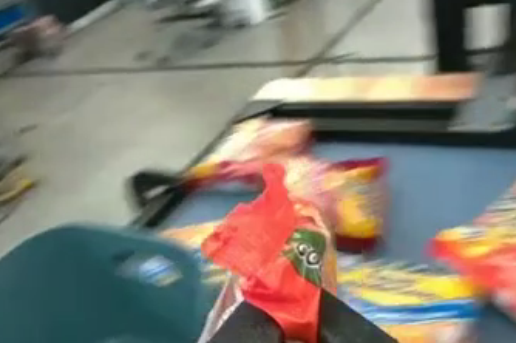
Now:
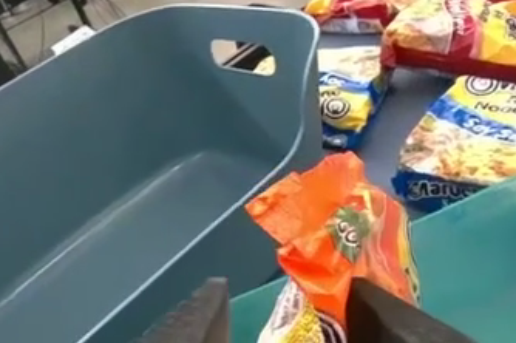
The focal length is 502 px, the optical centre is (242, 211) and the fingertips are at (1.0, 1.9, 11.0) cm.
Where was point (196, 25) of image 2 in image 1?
[95, 239]
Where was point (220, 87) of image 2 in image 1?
[122, 286]
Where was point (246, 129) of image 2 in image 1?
[149, 315]
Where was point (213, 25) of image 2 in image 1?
[108, 243]
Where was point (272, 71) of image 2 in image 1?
[169, 280]
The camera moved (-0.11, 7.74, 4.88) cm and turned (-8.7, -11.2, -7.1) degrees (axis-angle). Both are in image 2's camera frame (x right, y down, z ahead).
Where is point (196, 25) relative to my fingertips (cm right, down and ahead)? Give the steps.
Same point in image 1: (95, 239)
Lens distortion: small
With the camera's turn undone = (95, 239) rotated by (8.7, 11.2, 7.1) degrees = (199, 151)
Disparity in y = 151 - 25 = 126 px
Pixels from centre = 151 - 211 = -60 px
Depth = (focal length * move down - pixels from centre * move ahead) / disparity = (502 * 7.74 - (-60) * 4.88) / 126 = (3885.48 - (-292.8)) / 126 = 4178.28 / 126 = 33.2 cm
Right of the camera = (x - centre x) * depth / focal length = (196 - 242) * 33.2 / 502 = -3.0 cm
Down from the camera = (y - centre y) * depth / focal length = (25 - 211) * 33.2 / 502 = -12.3 cm
Offset = (right, down, depth) - fingertips = (-3.0, -12.3, 33.2) - (1.0, 1.9, 11.0) = (-4.0, -14.2, 22.2) cm
If I closed now, would that point be between the fingertips? no
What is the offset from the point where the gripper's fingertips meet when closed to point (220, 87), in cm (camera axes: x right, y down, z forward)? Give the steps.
Same point in image 1: (122, 286)
Lens distortion: small
With the camera's turn undone = (122, 286) rotated by (8.7, 11.2, 7.1) degrees = (220, 199)
Disparity in y = 199 - 87 = 112 px
Pixels from centre = 199 - 211 = -12 px
Depth = (focal length * move down - pixels from centre * move ahead) / disparity = (502 * 7.74 - (-12) * 4.88) / 112 = (3885.48 - (-58.56)) / 112 = 3944.04 / 112 = 35.2 cm
Right of the camera = (x - centre x) * depth / focal length = (220 - 242) * 35.2 / 502 = -1.5 cm
Down from the camera = (y - centre y) * depth / focal length = (87 - 211) * 35.2 / 502 = -8.7 cm
Offset = (right, down, depth) - fingertips = (-1.5, -8.7, 35.2) - (1.0, 1.9, 11.0) = (-2.5, -10.6, 24.2) cm
If I closed now, would that point be between the fingertips? no
